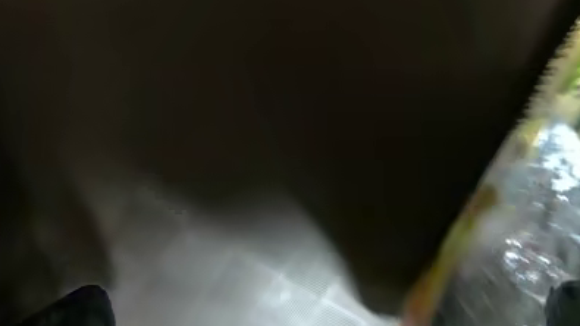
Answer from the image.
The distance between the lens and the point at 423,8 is 9.4 centimetres.
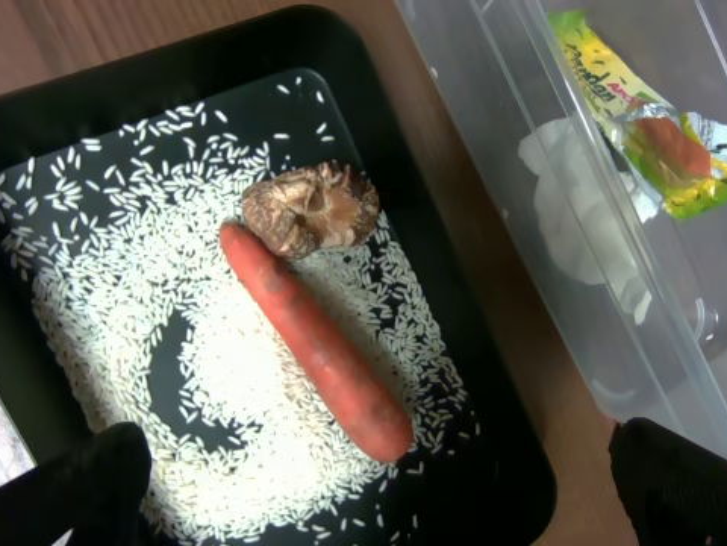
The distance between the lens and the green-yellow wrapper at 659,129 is 23.2 centimetres.
